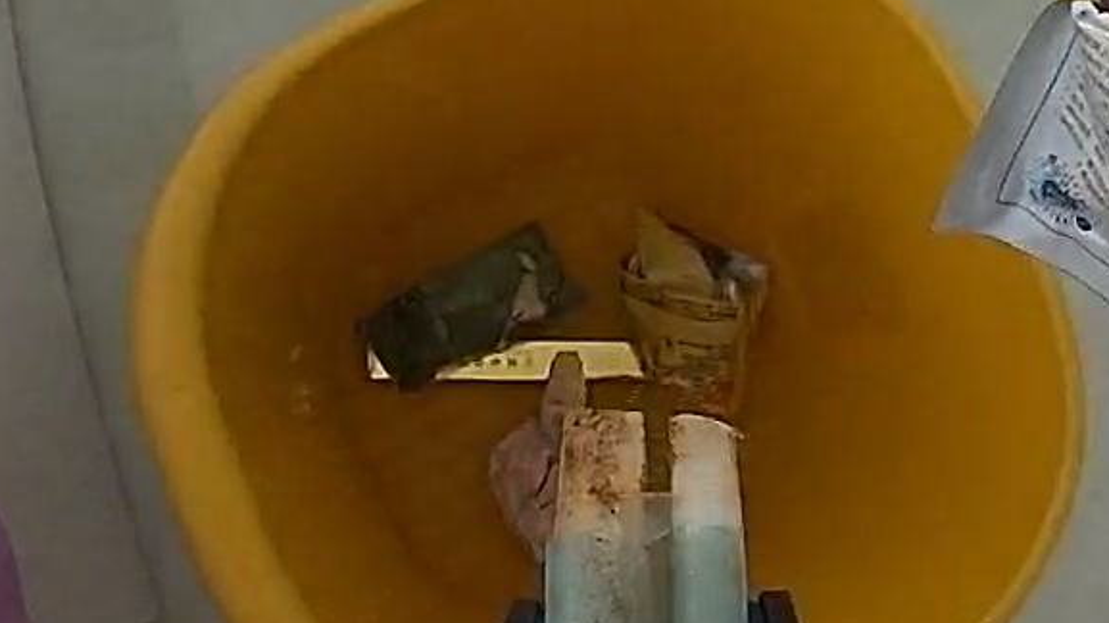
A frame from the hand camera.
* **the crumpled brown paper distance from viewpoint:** 0.46 m
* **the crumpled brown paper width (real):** 0.05 m
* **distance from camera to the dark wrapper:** 0.47 m
